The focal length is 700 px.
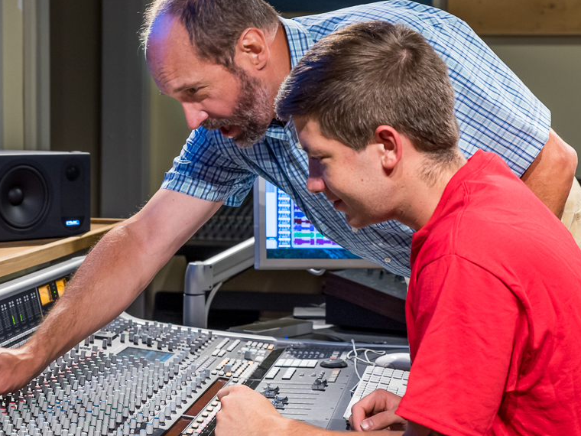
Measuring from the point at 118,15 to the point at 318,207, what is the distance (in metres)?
1.97

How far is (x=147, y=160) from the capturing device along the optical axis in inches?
127

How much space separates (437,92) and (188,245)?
7.81 feet

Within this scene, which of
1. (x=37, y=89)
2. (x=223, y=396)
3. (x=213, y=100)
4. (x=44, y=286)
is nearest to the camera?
(x=223, y=396)

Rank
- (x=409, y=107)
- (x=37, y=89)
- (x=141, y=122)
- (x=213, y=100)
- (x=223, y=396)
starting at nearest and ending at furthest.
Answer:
(x=409, y=107)
(x=223, y=396)
(x=213, y=100)
(x=37, y=89)
(x=141, y=122)

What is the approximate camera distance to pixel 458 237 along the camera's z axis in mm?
763

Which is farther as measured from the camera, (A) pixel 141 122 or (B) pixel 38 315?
(A) pixel 141 122

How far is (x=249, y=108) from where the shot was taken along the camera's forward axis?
127 centimetres

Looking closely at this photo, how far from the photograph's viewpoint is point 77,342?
4.36 ft

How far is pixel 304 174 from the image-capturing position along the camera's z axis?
143 centimetres

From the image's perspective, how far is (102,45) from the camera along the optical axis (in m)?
3.07

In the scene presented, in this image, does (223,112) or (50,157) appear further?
(50,157)

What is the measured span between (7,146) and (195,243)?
103 cm

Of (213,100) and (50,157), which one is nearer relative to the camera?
(213,100)

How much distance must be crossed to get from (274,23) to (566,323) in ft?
2.56

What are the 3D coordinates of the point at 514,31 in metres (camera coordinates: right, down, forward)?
(1.22, -1.01, 3.85)

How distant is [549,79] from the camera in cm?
390

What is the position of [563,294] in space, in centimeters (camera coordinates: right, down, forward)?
(30, 8, 78)

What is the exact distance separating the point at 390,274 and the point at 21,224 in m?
1.02

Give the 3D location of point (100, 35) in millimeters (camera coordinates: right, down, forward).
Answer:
(-854, -820, 3090)

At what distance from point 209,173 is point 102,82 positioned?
68.9 inches

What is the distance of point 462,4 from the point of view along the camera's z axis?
3843mm

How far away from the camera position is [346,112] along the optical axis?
2.74 feet
